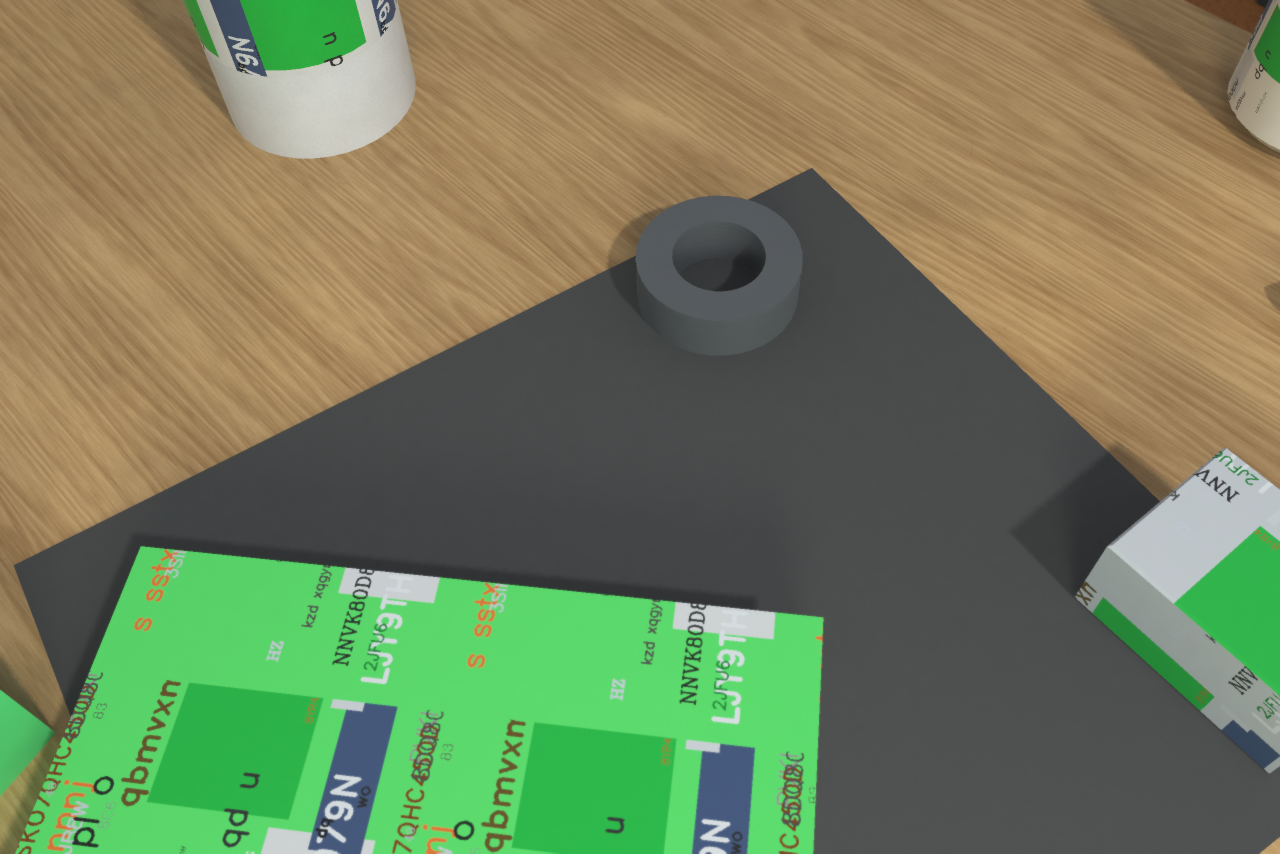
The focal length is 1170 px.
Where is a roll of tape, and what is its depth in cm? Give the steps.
Pixel: (724, 239)
Edges: (636, 276), (800, 276)
Size in the image = 800 - 636 = 164 px
Real size ~ 5.5 cm
Depth = focal length * real size / size in the image = 1170 * 5.5 / 164 = 39.2 cm
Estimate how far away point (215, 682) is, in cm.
30.7
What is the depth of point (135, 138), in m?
0.470
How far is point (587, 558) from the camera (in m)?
0.358
